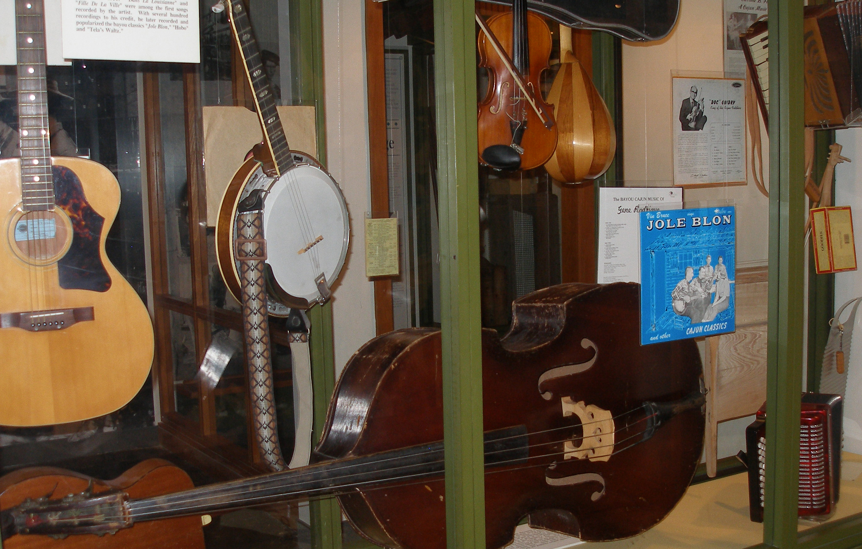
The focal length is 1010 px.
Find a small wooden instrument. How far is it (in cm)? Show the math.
Pixel: (579, 122)
Endpoints: (567, 27), (586, 179)
Size in the image = √((586 − 567)² + (179 − 27)²) = 153 px
Actual size ≈ 36.6 cm
Depth = focal length × actual size ÷ size in the image = 1010 × 36.6 ÷ 153 = 241.6 cm
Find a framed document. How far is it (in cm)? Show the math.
Pixel: (708, 131)
Endpoints: (707, 78), (710, 184)
Size in the image = √((710 − 707)² + (184 − 78)²) = 106 px
Actual size ≈ 26.8 cm
Depth = focal length × actual size ÷ size in the image = 1010 × 26.8 ÷ 106 = 255.4 cm
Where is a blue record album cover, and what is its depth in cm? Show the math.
Pixel: (687, 274)
Endpoints: (678, 337), (695, 208)
Size in the image = √((695 − 678)² + (337 − 208)²) = 130 px
Actual size ≈ 32.4 cm
Depth = focal length × actual size ÷ size in the image = 1010 × 32.4 ÷ 130 = 251.7 cm
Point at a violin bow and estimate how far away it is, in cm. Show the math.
Pixel: (514, 72)
Endpoints: (476, 11), (550, 128)
Size in the image = √((550 − 476)² + (128 − 11)²) = 138 px
Actual size ≈ 31.0 cm
Depth = focal length × actual size ÷ size in the image = 1010 × 31.0 ÷ 138 = 226.9 cm
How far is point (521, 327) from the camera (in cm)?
233.3
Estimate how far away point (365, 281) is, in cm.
228.8
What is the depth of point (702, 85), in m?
2.553
